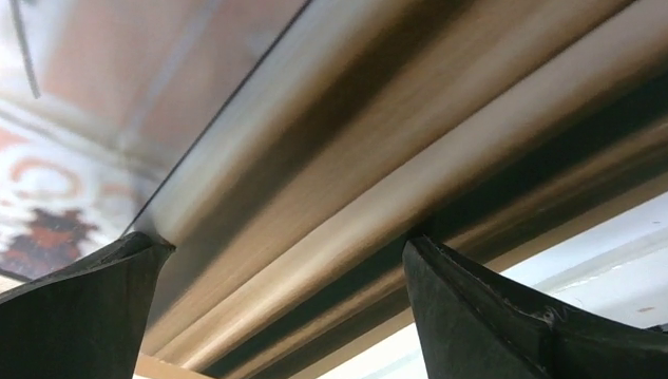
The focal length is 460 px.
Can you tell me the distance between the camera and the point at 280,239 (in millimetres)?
146

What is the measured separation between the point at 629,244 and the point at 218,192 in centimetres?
13.3

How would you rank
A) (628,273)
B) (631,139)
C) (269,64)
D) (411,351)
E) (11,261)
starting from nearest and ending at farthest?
(269,64) < (631,139) < (11,261) < (628,273) < (411,351)

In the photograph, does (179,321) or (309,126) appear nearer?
(309,126)

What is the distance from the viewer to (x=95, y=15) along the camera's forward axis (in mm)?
87

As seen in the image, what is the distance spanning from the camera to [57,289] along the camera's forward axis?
0.284 ft

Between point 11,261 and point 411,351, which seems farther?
point 411,351

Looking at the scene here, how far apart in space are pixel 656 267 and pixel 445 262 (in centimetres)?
9.7

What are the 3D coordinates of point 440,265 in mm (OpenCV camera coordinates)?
(27, 19, 121)

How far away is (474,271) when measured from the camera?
0.359 ft

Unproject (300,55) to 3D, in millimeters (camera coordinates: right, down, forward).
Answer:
(-7, -29, 98)

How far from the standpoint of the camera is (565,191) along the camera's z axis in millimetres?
135

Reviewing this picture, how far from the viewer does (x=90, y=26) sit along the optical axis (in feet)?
0.292

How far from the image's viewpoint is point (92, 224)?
0.136 m

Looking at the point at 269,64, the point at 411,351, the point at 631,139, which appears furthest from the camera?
the point at 411,351

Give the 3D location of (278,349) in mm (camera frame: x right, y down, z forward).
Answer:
(-25, 72, 204)

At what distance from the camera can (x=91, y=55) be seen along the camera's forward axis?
0.094 m

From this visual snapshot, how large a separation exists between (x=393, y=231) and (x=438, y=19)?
0.070 m

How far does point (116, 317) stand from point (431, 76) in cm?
9.4

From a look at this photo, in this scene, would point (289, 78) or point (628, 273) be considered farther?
point (628, 273)

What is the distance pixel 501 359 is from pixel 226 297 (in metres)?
0.110

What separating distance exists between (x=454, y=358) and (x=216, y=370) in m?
0.147

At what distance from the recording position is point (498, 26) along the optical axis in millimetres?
96
